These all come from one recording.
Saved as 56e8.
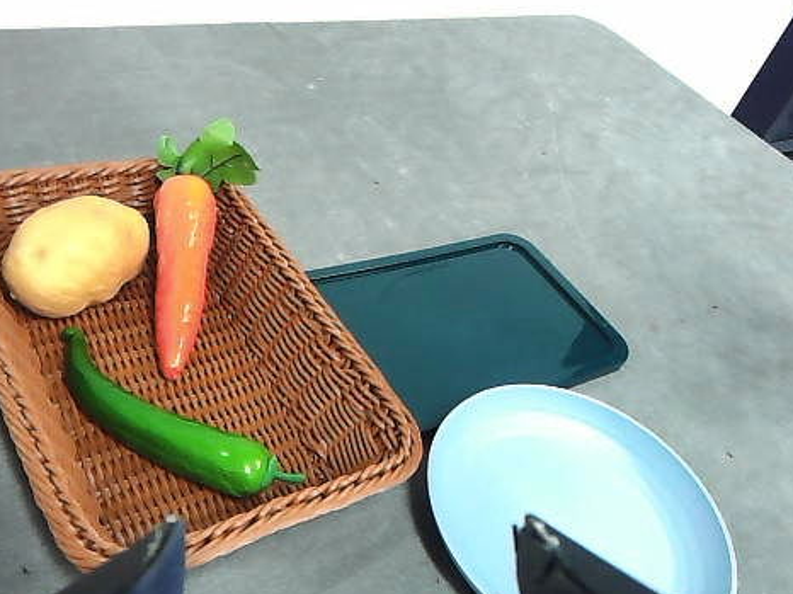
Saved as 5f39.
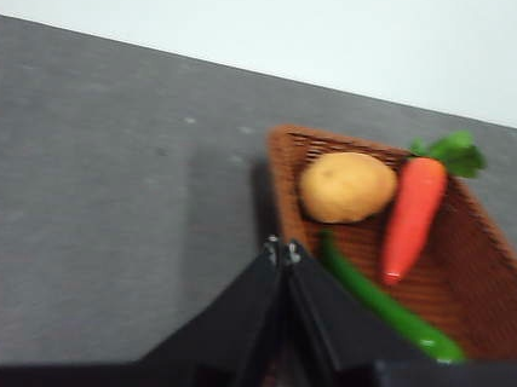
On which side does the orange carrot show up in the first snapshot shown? left
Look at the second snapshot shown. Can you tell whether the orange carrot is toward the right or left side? right
